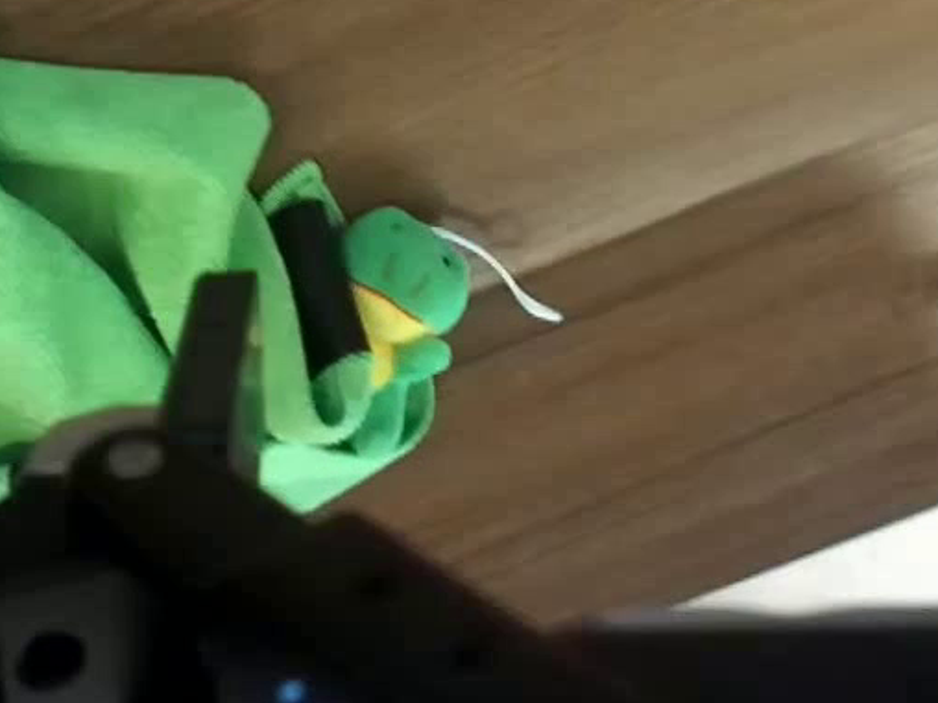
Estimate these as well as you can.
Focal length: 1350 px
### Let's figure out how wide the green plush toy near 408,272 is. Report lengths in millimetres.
34

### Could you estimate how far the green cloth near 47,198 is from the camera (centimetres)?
37.7

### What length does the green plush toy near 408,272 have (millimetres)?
52

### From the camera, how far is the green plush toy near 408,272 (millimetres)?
395

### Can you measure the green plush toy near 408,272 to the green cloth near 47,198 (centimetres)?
10.5

